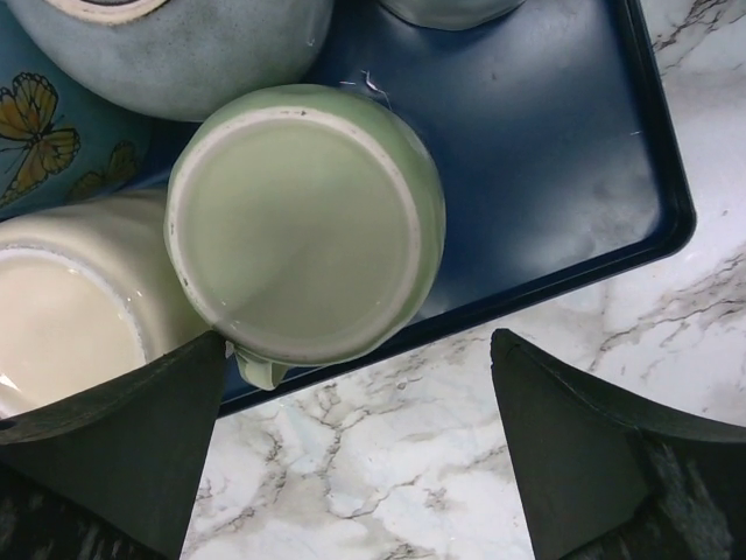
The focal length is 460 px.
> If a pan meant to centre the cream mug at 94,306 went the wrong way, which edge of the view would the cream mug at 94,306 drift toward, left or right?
Left
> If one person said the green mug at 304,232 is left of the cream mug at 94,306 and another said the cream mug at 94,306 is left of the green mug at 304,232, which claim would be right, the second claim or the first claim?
The second claim
